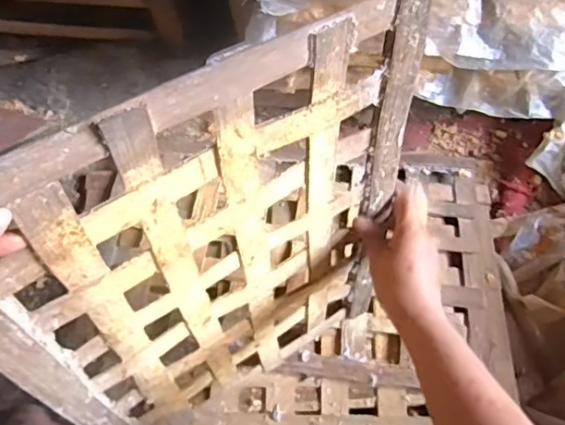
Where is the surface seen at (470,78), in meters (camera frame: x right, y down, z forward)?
(0.256, -0.185, 0.746)

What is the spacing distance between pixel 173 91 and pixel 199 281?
0.217m

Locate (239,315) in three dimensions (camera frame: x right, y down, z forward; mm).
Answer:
(-41, 96, 560)

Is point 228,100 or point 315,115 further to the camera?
point 315,115

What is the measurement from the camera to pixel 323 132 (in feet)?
1.302

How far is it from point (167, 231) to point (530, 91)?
0.589 metres

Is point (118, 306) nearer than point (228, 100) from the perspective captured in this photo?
No

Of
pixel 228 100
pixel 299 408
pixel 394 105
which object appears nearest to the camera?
pixel 228 100

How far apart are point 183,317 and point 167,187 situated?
0.178m

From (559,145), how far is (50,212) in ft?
2.405

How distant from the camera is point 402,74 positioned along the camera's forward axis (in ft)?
1.257

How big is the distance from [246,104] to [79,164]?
0.325ft

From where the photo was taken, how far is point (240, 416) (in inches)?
29.21

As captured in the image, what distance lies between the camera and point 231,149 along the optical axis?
13.81 inches

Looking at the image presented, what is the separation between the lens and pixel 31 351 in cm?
38.0

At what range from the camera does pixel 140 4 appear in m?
0.775

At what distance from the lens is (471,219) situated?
31.27 inches

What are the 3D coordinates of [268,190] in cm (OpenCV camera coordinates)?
(-1.1, -1.8, 41.6)

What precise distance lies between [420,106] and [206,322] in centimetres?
55.4

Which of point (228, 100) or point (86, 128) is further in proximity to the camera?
point (228, 100)

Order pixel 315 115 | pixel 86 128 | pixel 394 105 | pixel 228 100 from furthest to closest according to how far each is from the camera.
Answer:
pixel 394 105 > pixel 315 115 > pixel 228 100 > pixel 86 128

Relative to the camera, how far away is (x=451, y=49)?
629 millimetres

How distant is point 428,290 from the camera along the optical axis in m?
0.489
